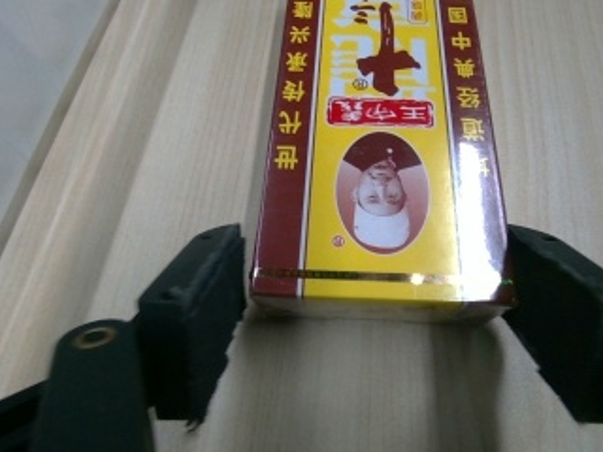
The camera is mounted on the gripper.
Input: What's the distance between the spot at (272, 420) and the spot at (536, 349)?
a) 0.064 metres b) 0.093 metres
Output: a) 0.064 metres
Input: What's the distance between the spot at (579, 21) and the spot at (377, 274)?
a) 0.070 metres b) 0.303 metres c) 0.146 metres
Output: c) 0.146 metres
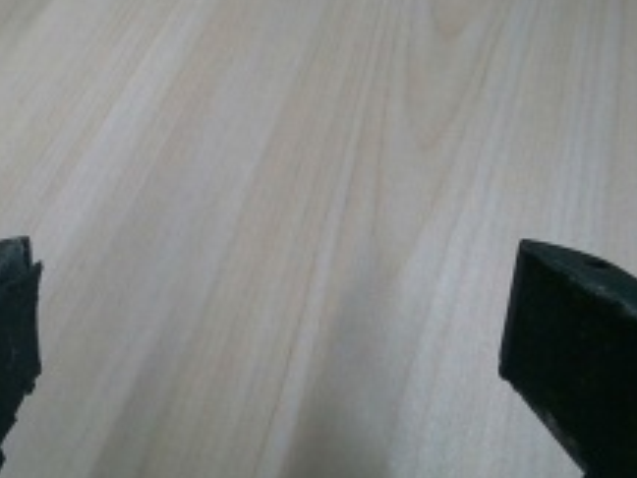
Input: What's the distance between the spot at (544, 258) and the spot at (319, 163)?
a) 0.046 metres b) 0.083 metres
Output: b) 0.083 metres
Input: What's the distance between the spot at (573, 317) and the spot at (216, 75)?
a) 0.257 metres b) 0.119 metres c) 0.055 metres
Output: b) 0.119 metres
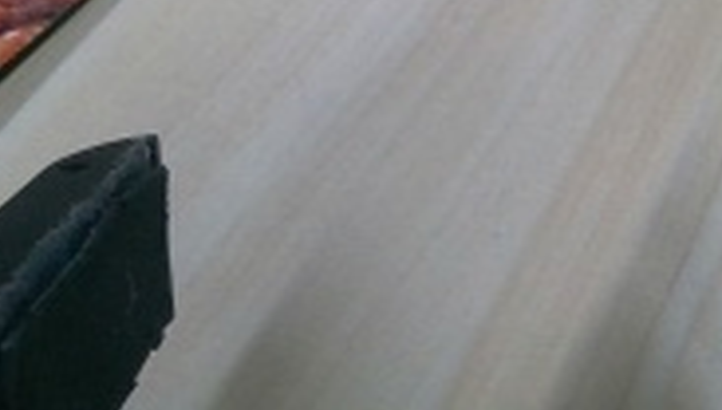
Input: What's the distance between the spot at (136, 179) and the spot at (313, 356)?
a) 0.025 metres b) 0.014 metres c) 0.046 metres d) 0.007 metres
Output: c) 0.046 metres
Input: What's the distance between the spot at (289, 183) and the spot at (191, 203)?
Output: 0.015 metres
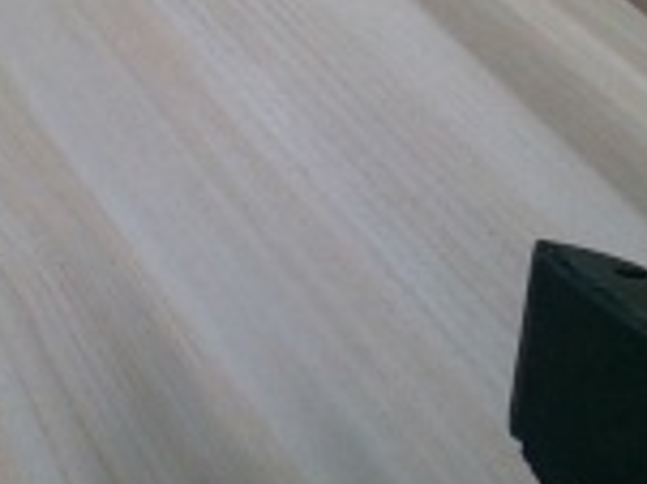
Input: What's the distance between the spot at (289, 259) and the spot at (392, 44)?
a) 0.032 metres b) 0.021 metres c) 0.074 metres d) 0.049 metres
Output: d) 0.049 metres
Input: What's the distance between the spot at (507, 314) and the spot at (396, 100)?
a) 0.093 metres b) 0.044 metres
Output: b) 0.044 metres
